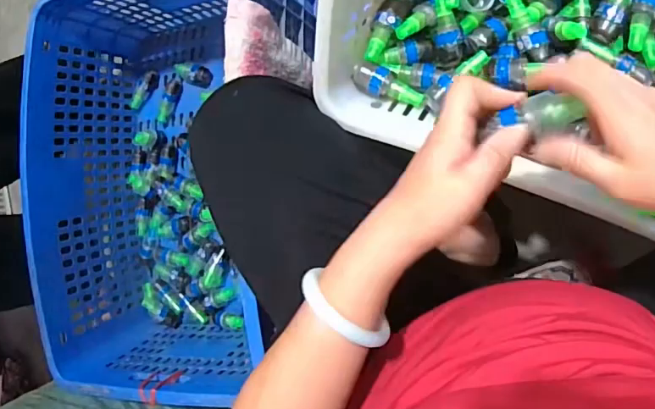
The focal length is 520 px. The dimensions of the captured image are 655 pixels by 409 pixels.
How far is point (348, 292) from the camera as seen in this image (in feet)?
1.13

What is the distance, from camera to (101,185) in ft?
2.96

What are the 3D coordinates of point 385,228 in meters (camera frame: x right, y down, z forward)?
(0.037, 0.015, 0.331)

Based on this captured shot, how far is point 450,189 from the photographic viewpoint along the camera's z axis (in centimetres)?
31.2

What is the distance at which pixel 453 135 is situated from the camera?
1.038 ft

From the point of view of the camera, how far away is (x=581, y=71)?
0.935 ft

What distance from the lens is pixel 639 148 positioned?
0.27m

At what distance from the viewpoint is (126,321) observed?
924mm

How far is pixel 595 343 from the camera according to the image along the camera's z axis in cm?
31.6

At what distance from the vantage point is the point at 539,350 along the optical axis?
32.5 cm
